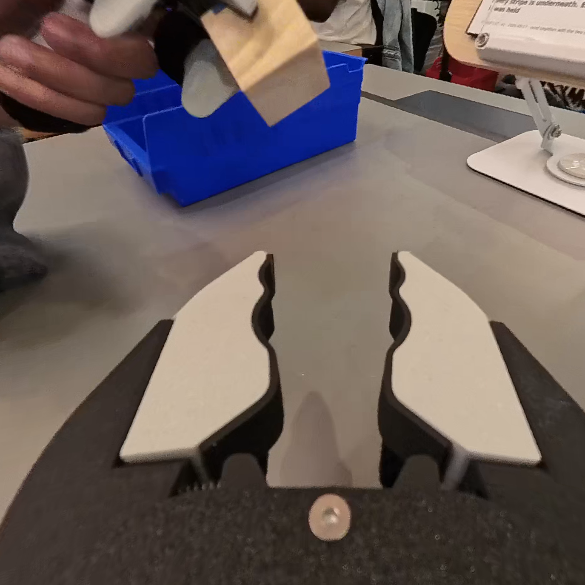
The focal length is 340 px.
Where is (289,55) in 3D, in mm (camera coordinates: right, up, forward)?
(0, 101, 143)

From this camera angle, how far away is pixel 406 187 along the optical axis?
37.6 centimetres

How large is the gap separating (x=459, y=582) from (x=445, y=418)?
2.7cm

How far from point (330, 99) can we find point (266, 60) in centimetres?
31.4

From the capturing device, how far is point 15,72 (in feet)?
0.619

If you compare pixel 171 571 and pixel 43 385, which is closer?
pixel 171 571

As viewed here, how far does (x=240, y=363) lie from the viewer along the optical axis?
0.082 meters

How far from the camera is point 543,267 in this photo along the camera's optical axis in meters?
0.258

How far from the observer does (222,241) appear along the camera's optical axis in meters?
0.348

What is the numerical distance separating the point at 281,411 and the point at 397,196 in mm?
339

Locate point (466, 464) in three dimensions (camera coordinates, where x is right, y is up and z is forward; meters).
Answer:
(0.032, -0.031, 0.059)

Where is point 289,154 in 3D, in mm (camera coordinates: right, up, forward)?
(2, 178, 436)

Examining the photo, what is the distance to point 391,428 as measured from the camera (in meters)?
0.073

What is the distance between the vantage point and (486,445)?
0.060 metres

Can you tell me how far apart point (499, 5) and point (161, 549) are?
0.437 metres

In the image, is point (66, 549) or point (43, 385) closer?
point (66, 549)

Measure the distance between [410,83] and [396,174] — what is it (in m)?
0.408

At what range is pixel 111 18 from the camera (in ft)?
0.489

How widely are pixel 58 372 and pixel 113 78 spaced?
0.636 ft

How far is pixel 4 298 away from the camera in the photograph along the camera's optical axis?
13.15 inches
